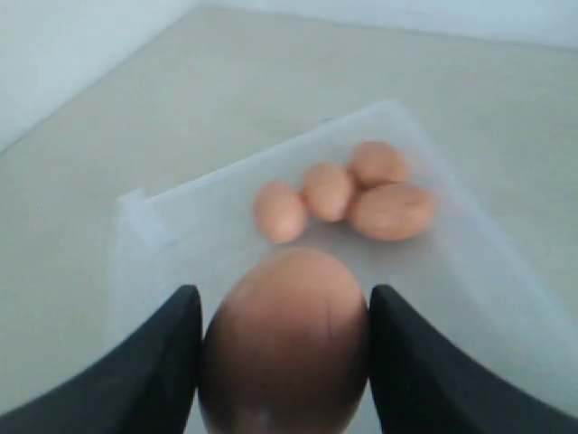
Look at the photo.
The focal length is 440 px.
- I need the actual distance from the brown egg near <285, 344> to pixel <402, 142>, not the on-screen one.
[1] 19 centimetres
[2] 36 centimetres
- [2] 36 centimetres
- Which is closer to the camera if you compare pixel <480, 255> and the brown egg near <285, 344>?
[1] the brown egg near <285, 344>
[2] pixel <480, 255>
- [1] the brown egg near <285, 344>
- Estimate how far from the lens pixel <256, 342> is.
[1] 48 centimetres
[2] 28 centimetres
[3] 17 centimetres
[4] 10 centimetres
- [4] 10 centimetres
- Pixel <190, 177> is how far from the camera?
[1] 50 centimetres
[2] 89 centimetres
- [1] 50 centimetres
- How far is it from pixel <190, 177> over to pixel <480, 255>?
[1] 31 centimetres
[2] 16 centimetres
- [1] 31 centimetres
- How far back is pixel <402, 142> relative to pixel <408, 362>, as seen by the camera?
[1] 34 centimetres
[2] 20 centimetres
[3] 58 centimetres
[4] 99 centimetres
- [1] 34 centimetres
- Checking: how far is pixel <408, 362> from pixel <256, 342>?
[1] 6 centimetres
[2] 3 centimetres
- [2] 3 centimetres
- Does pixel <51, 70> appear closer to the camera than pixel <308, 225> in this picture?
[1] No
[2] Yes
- [1] No
